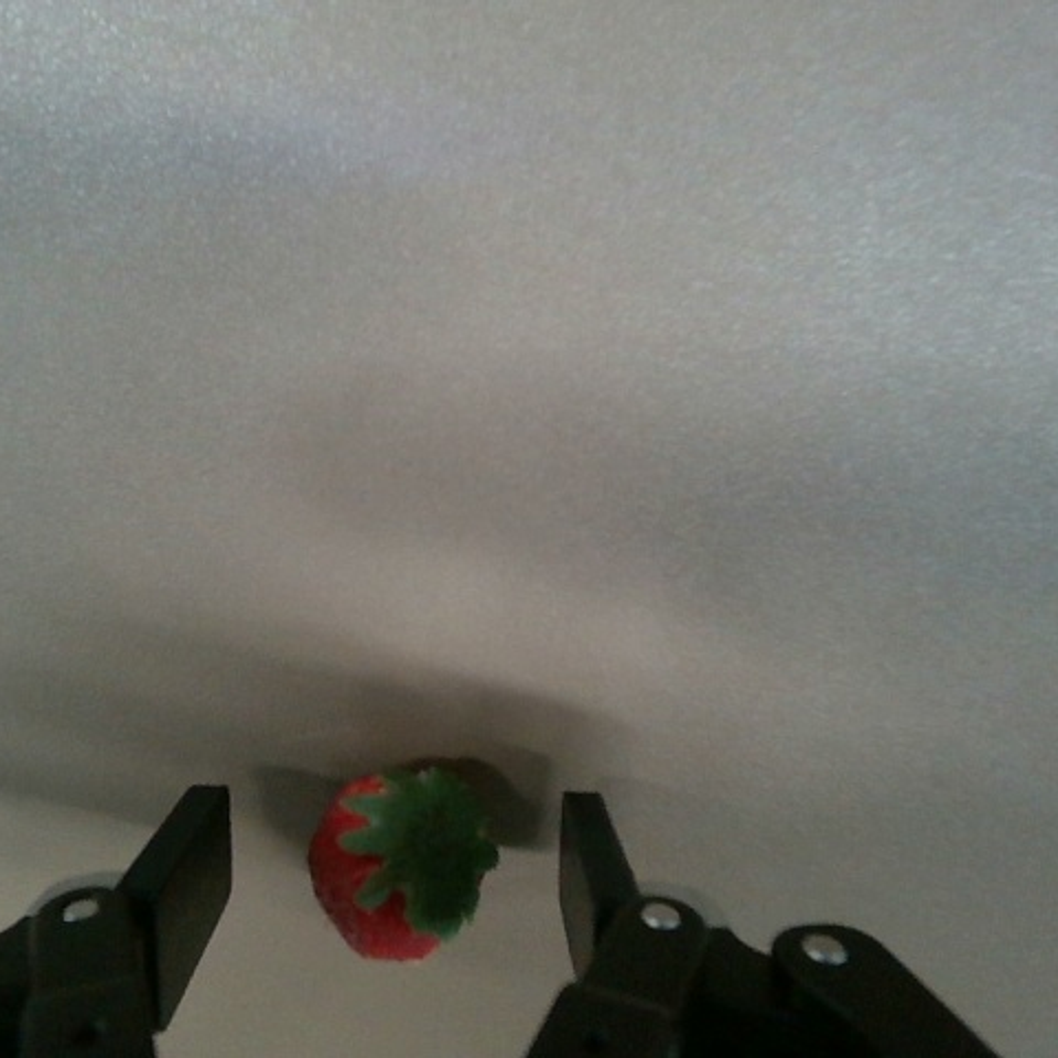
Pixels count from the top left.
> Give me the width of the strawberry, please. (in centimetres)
3.0
